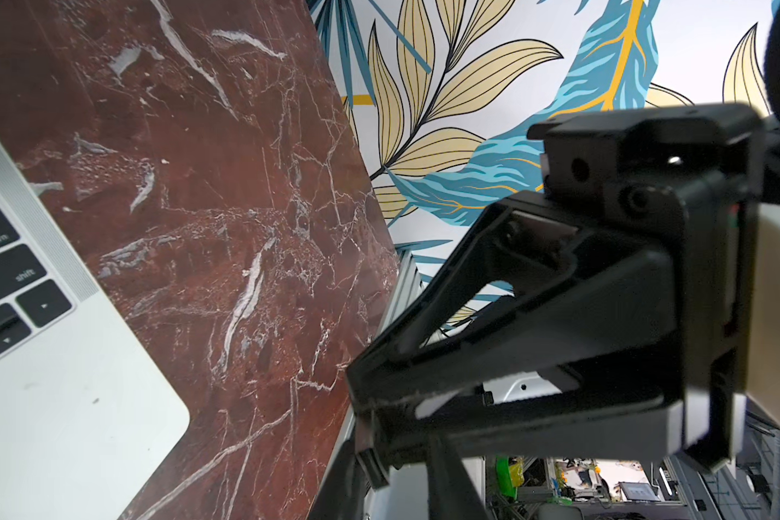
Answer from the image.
Relative to the end effector, the slim silver laptop falls on the left.
The fingertips would draw level with the slim silver laptop after a forward move of 5.1 centimetres.
